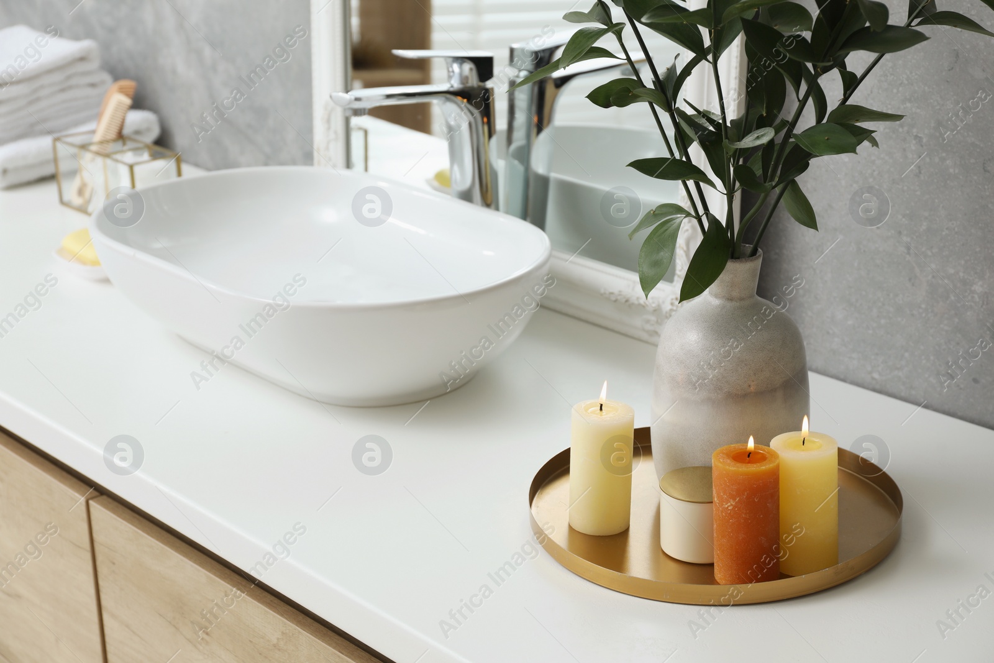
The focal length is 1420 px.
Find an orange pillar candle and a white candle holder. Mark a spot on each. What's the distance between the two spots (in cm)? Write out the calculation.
Orange pillar candle: at (747, 513), depth ≈ 108.2 cm
White candle holder: at (687, 515), depth ≈ 112.2 cm
Difference in the image plane ≈ 4.1 cm
Depth difference = 112.2 - 108.2 = 4.0 cm
Straight-line distance = √(difference in the image plane² + depth difference²) = √(4.1² + 4.0²) = 5.7 cm
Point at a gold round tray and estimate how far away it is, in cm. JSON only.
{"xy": [698, 580], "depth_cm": 111.4}
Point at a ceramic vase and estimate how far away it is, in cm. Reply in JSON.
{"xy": [725, 371], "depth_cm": 115.6}
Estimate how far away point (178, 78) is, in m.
2.133
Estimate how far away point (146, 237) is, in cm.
159.8
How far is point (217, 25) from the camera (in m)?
2.017
